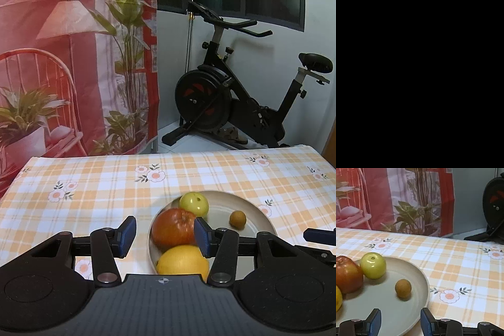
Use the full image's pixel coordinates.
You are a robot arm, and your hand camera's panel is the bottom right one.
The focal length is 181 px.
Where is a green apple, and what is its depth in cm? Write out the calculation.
Pixel: (373, 265)
Edge pixels: (367, 252), (380, 278)
Span in pixels = √((380 - 367)² + (278 - 252)²) = 29 px
True span ≈ 4.9 cm
Distance from the camera = focal length × true span / span in pixels = 181 × 4.9 / 29 = 30.6 cm
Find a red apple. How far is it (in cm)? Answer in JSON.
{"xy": [345, 274], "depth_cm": 27.1}
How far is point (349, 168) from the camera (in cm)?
62.6
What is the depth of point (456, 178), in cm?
118.4
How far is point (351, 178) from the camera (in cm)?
65.3
